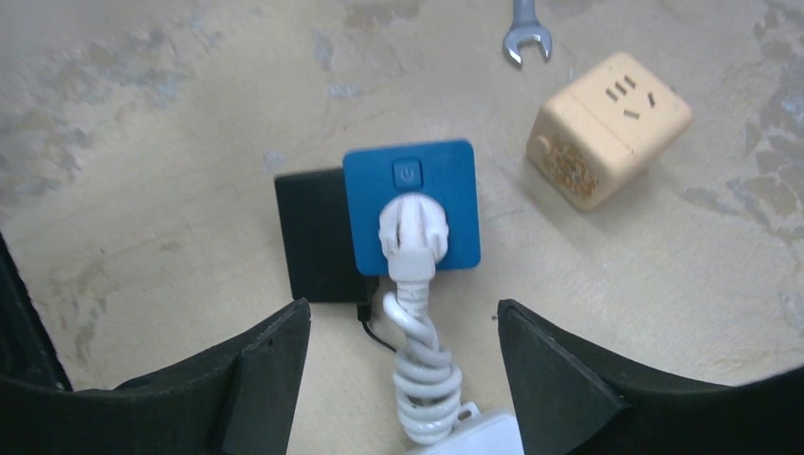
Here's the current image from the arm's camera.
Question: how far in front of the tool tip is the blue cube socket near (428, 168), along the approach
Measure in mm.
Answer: The blue cube socket near (428, 168): 63 mm.

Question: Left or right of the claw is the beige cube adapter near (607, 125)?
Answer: My answer: right.

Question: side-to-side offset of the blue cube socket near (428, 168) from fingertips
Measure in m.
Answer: 0.010 m right, more or less.

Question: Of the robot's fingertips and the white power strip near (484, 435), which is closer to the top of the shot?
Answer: The robot's fingertips are closer to the top edge than the white power strip near (484, 435).

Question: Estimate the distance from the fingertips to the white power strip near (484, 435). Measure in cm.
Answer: Looks like 10.1 cm.

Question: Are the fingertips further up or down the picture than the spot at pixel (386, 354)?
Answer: The fingertips are further up in the picture.

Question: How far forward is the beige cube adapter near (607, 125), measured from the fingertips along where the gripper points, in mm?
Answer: The beige cube adapter near (607, 125): 97 mm.

